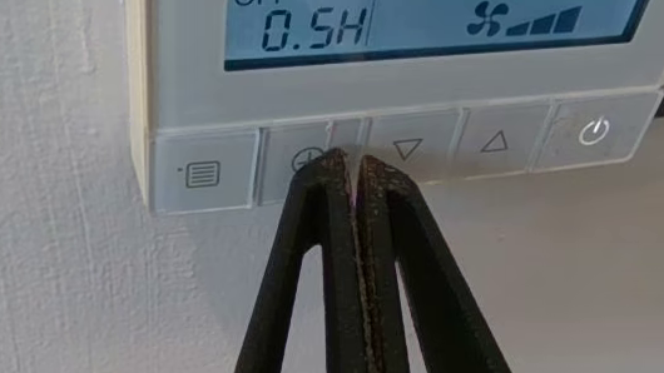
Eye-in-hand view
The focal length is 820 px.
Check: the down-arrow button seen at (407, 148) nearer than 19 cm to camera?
yes

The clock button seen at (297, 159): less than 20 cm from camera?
yes

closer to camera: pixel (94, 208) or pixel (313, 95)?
pixel (313, 95)

